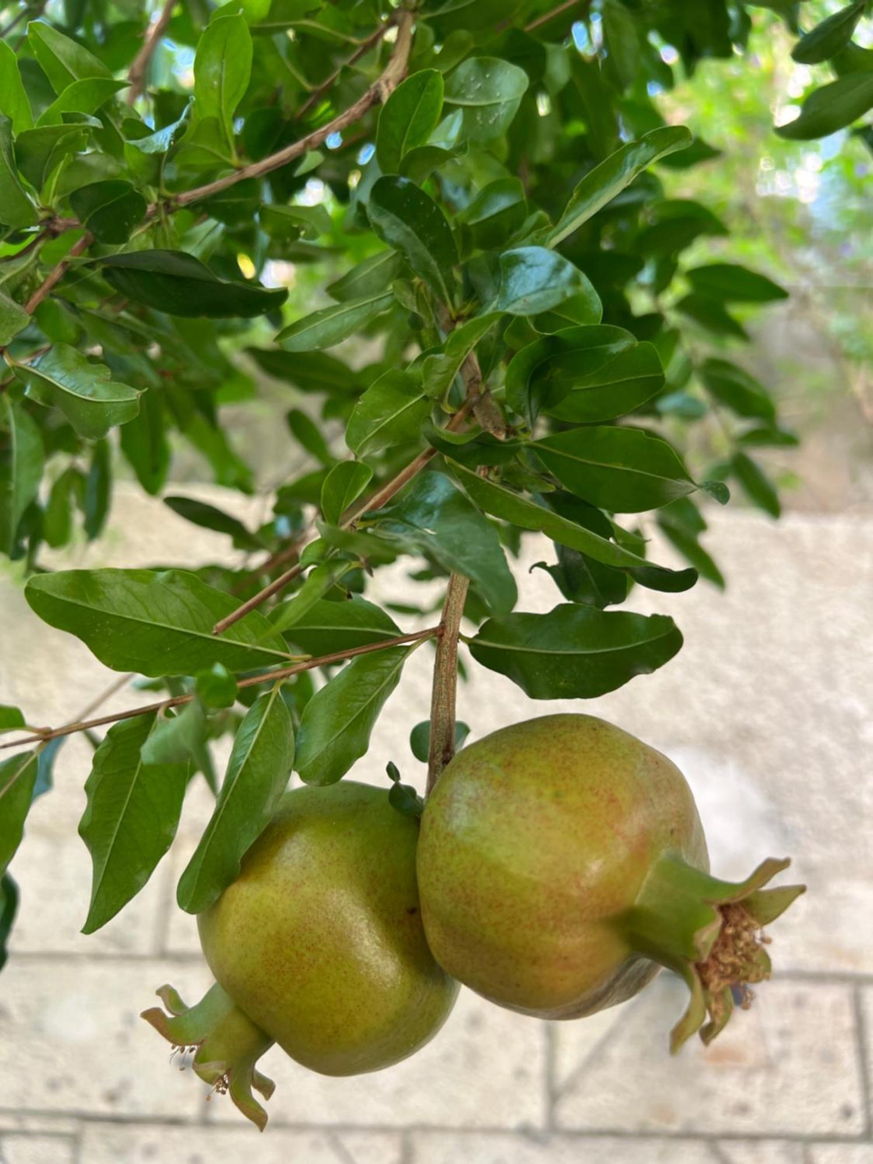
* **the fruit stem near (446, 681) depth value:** 40.7 cm
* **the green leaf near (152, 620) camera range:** 40.1 cm
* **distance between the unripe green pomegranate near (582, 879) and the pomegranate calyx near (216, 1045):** 11.2 cm
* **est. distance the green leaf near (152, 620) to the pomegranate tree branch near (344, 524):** 5.1 cm
